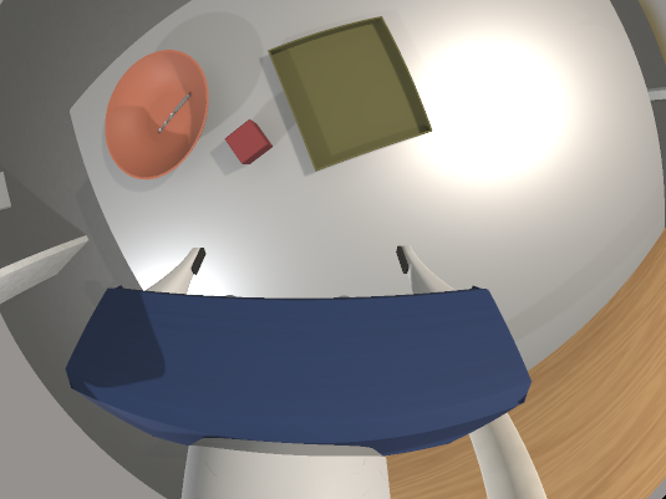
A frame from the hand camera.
Work out how far the spot at (125, 46) is from the camera's viewpoint. Answer in centimeters. Just the number. 88.5
Work out how far the bowl at (151, 110) is from the camera's viewpoint. Answer in centimeters. Just the number. 28.4
Work out how far the block at (248, 142) is from the camera's viewpoint. Answer in centimeters. Just the number. 27.6
Work out how far the spot at (486, 9) is from the camera's viewpoint. Answer in centimeters. Just the number. 25.0
Work out how far the tray at (349, 91) is from the camera's viewpoint. Answer in centimeters. Just the number. 29.3
